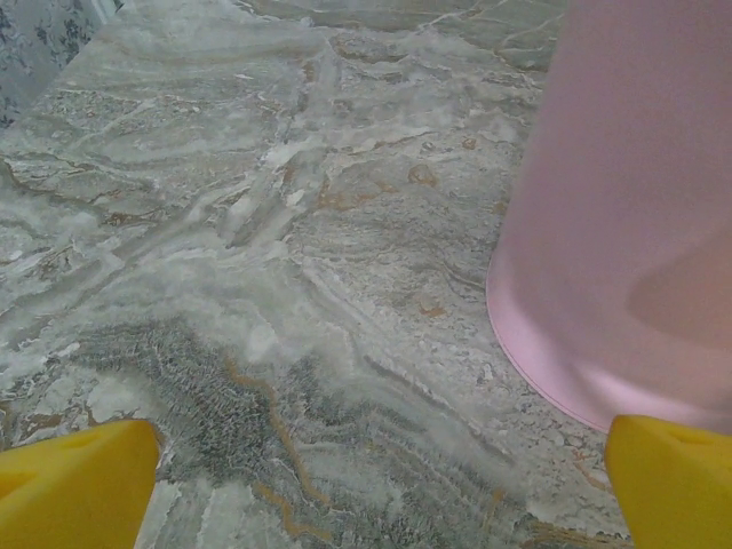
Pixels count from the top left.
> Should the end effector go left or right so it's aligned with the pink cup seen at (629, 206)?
The pink cup seen at (629, 206)? right.
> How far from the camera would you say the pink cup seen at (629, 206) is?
About 8.9 cm.
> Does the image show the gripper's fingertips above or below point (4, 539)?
The gripper's fingertips appear above point (4, 539) in the image.
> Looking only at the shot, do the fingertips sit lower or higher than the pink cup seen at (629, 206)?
The fingertips are lower in the shot.
